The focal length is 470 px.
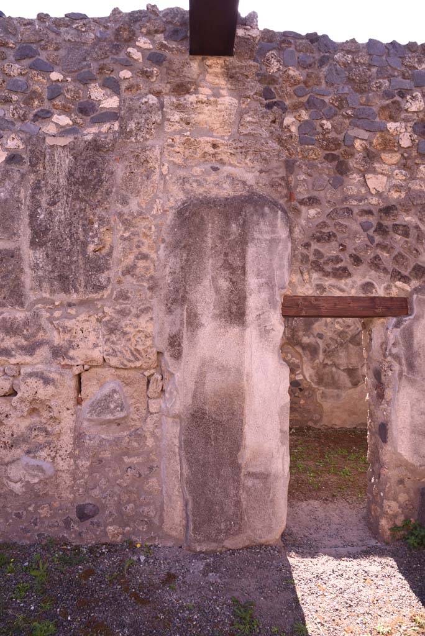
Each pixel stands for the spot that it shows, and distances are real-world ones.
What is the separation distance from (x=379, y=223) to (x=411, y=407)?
4.34 ft

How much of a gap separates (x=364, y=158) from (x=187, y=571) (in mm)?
2980

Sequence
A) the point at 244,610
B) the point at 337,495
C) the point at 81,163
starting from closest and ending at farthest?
1. the point at 244,610
2. the point at 81,163
3. the point at 337,495

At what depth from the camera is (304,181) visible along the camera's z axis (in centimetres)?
322

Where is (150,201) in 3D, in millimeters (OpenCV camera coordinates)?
(-414, -779, 3121)

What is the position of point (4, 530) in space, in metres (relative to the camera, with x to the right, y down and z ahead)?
(-1.38, 1.41, 3.09)

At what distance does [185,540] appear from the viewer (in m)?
3.12

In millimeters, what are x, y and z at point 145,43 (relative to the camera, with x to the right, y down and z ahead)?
(-445, -1832, 3109)

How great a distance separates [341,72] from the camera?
323 cm

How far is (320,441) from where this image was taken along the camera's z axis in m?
6.03

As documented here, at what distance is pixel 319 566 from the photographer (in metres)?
3.07

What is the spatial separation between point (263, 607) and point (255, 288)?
6.21 feet

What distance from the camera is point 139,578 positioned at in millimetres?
2824

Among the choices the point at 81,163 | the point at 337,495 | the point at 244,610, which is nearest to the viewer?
the point at 244,610

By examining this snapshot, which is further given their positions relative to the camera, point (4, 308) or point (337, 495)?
point (337, 495)

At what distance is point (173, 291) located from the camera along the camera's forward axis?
3105 millimetres

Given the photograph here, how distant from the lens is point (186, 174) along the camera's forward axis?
10.3ft

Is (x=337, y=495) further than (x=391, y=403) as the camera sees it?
Yes

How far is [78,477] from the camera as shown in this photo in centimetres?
311

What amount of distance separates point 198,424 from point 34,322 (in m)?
1.28

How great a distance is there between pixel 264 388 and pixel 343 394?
144 inches

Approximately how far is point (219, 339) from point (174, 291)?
433 millimetres

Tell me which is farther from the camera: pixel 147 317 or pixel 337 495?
pixel 337 495
